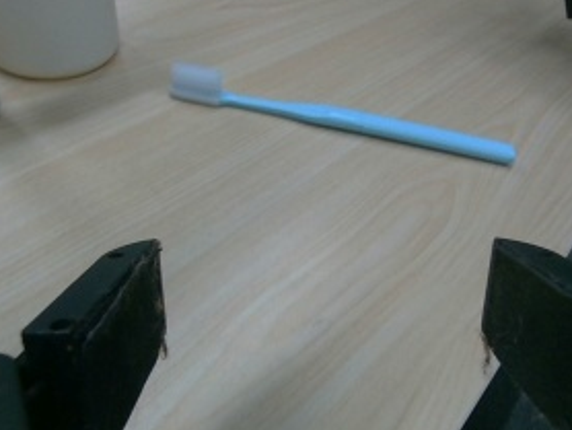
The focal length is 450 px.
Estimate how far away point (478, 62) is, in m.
0.310
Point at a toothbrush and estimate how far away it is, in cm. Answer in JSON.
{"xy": [198, 81], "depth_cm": 23.2}
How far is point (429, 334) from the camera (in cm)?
16.7
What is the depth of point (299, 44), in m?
0.287
